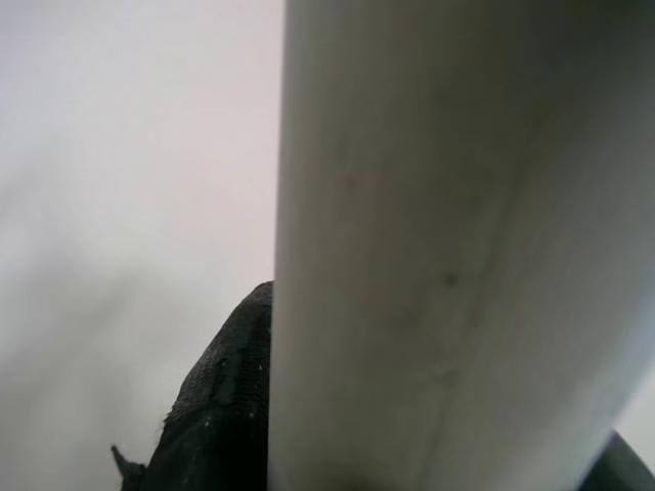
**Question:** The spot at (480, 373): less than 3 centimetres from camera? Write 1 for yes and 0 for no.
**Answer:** 0

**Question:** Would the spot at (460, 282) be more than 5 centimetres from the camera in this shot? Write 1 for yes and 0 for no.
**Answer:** 1

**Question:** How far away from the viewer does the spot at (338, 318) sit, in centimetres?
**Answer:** Roughly 6.8 centimetres from the viewpoint.

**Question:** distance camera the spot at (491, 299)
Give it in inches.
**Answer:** Somewhere near 2.5 inches.

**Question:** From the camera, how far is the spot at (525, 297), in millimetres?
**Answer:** The spot at (525, 297) sits about 65 millimetres away.

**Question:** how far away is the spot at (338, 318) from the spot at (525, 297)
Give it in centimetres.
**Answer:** Straight line: 2.9 centimetres.

